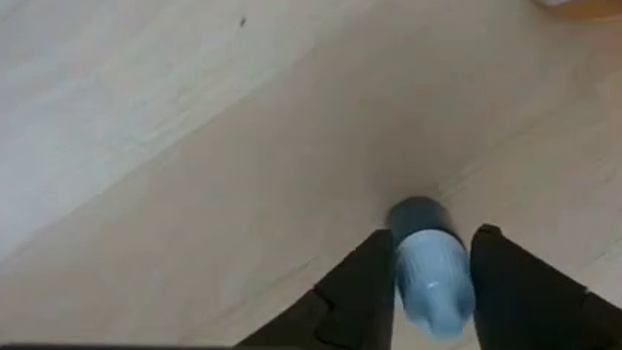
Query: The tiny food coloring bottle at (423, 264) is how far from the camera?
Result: 92 mm from the camera.
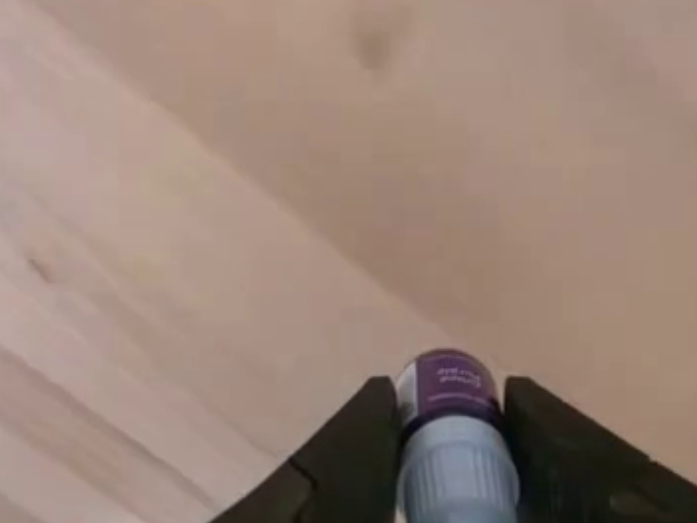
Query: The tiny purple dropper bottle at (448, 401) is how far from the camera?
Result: 94 mm from the camera.
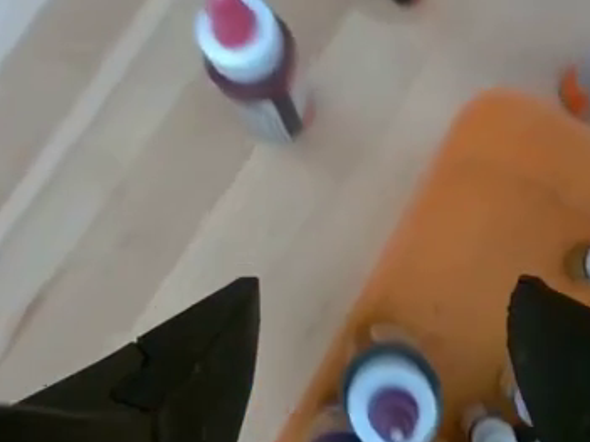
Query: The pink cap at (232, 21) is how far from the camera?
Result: 175 mm from the camera.
